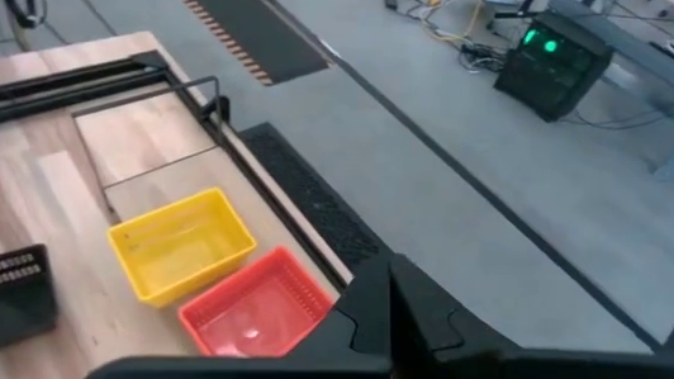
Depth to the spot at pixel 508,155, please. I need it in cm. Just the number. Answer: 236.3
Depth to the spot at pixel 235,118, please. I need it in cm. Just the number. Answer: 210.9
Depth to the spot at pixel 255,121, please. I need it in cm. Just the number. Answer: 212.7
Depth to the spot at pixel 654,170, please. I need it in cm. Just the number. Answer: 256.3
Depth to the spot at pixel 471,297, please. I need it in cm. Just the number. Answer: 169.3
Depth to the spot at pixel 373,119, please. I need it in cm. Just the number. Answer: 232.5
